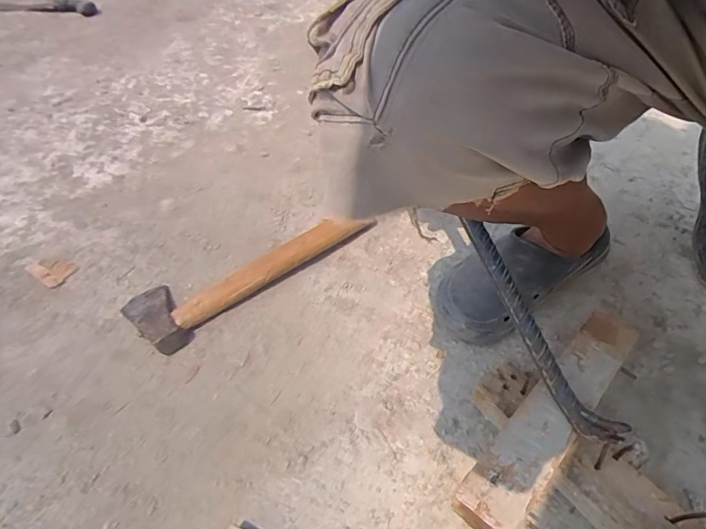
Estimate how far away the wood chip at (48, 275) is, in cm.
63.1
